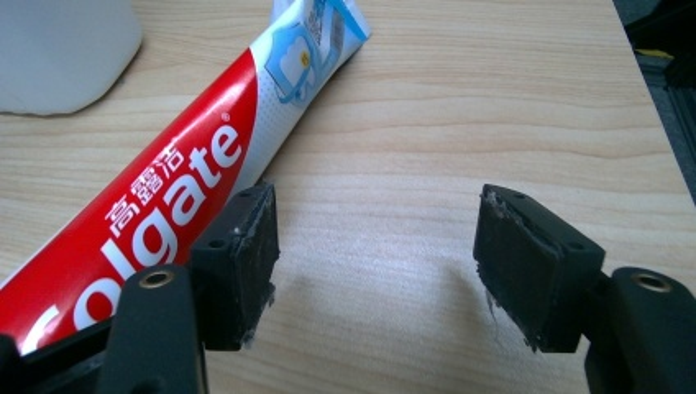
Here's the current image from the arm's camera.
estimated 3D distance, the tube at <176, 174> to the spot at pixel <38, 192>: 0.090m
estimated 3D distance, the spot at pixel <309, 201> to the spot at pixel <407, 199>: 0.036m
estimated 3D distance, the spot at pixel <135, 115> to the spot at pixel <452, 160>: 0.139m
estimated 3D distance, the spot at pixel <632, 263> to the spot at pixel <468, 77>: 0.097m
estimated depth of the spot at pixel <309, 201>: 0.131m
greater camera distance (the tube at <176, 174>, the spot at pixel <407, 199>): the spot at pixel <407, 199>
viewer distance to the spot at pixel <632, 263>: 0.115m
distance from camera to the spot at pixel <452, 160>: 0.139m
